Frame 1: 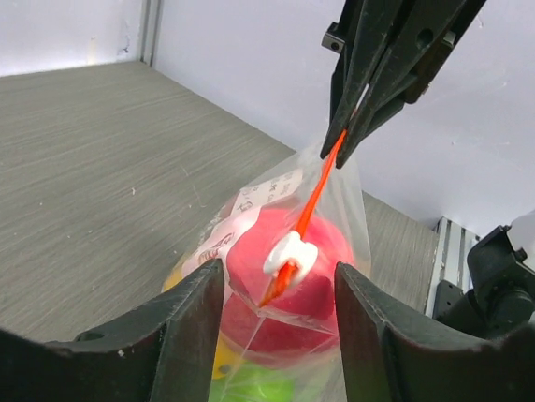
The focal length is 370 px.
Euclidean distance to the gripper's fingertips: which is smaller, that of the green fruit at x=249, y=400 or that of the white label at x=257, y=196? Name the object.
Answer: white label
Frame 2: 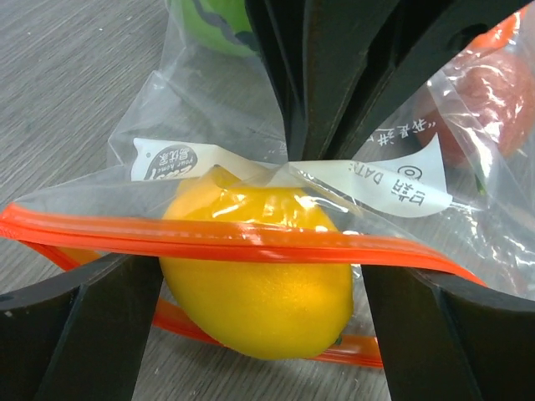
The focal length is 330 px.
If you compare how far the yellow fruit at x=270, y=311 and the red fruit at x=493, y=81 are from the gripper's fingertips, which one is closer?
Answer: yellow fruit
